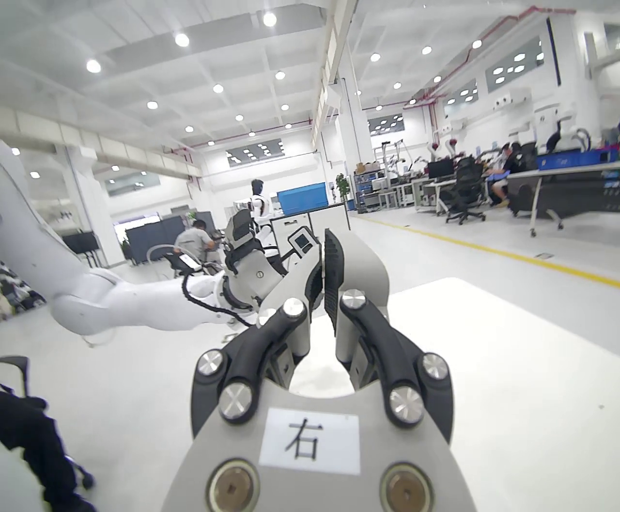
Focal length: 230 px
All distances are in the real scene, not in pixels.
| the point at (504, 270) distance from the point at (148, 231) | 6.18 metres |
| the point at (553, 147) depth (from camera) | 2.88 metres |
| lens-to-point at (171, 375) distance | 1.54 metres |
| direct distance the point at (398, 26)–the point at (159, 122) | 5.51 metres |
